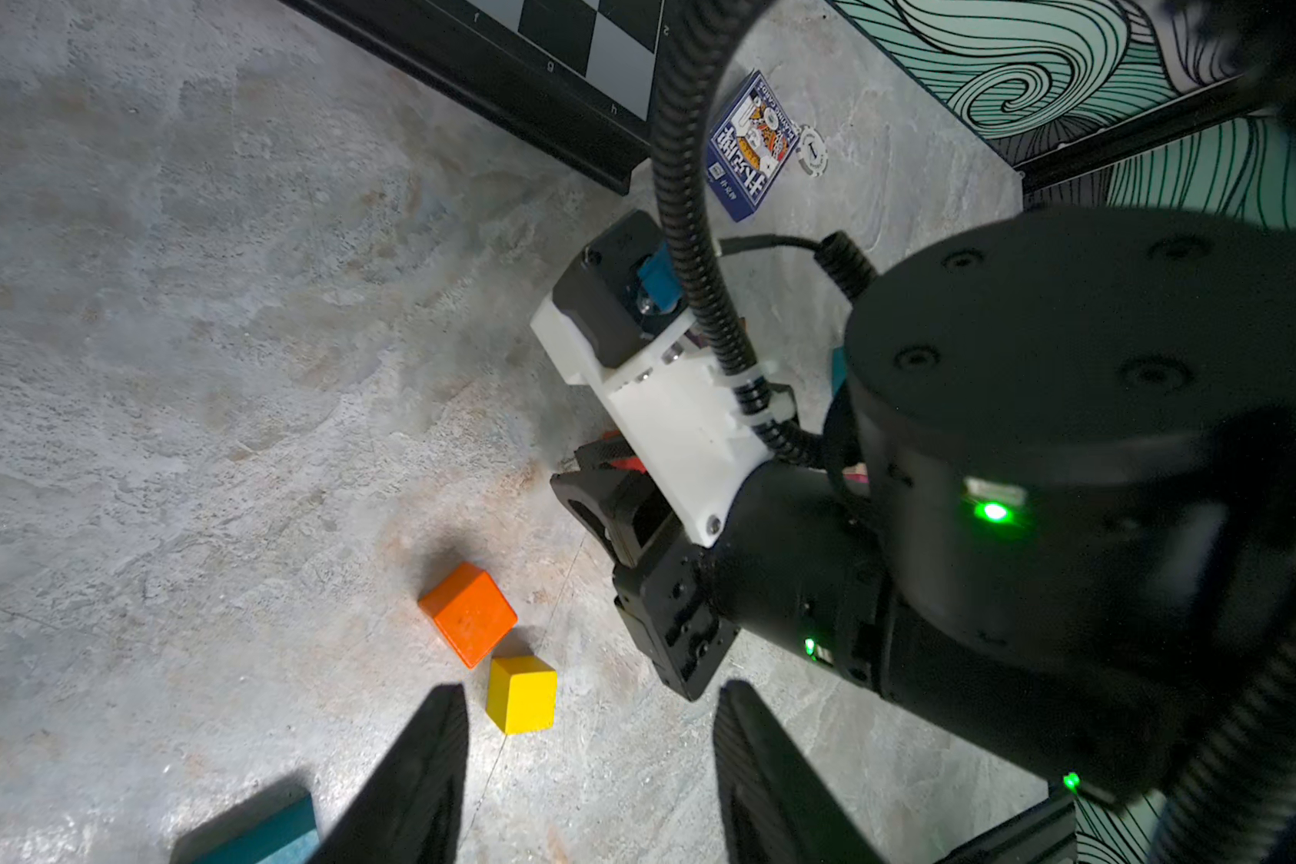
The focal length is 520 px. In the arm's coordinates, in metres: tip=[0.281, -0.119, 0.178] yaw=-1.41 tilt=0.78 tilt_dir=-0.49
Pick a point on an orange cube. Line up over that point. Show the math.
Orange cube: pixel (466, 606)
Where the gripper would land: (398, 572)
Gap right in the image: about 0.024 m
Gap up in the image: about -0.012 m
Image right, in the arm's axes = (cos(yaw), sin(yaw)) = (cos(-1.41), sin(-1.41)) = (0.160, -0.987)
Image up, in the arm's axes = (-sin(yaw), cos(yaw)) = (0.987, 0.160)
Move = gap right * image right + gap up * image up = 0.024 * (0.160, -0.987) + (-0.012) * (0.987, 0.160) = (-0.008, -0.026) m
New position = tip + move = (0.281, -0.119) + (-0.008, -0.026) = (0.273, -0.145) m
Length of the move = sqrt((-0.008)^2 + (-0.026)^2) = 0.027 m
Already lined up (within 0.02 m)? 0.027 >= 0.02, so no
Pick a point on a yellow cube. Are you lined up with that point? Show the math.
Yellow cube: pixel (523, 679)
Where the gripper would land: (398, 572)
Gap right in the image: about 0.053 m
Gap up in the image: about -0.047 m
Image right, in the arm's axes = (cos(yaw), sin(yaw)) = (cos(-1.41), sin(-1.41)) = (0.160, -0.987)
Image up, in the arm's axes = (-sin(yaw), cos(yaw)) = (0.987, 0.160)
Move = gap right * image right + gap up * image up = 0.053 * (0.160, -0.987) + (-0.047) * (0.987, 0.160) = (-0.038, -0.060) m
New position = tip + move = (0.281, -0.119) + (-0.038, -0.060) = (0.243, -0.179) m
Length of the move = sqrt((-0.038)^2 + (-0.060)^2) = 0.071 m
Lined up (within 0.02 m)? 0.071 >= 0.02, so no
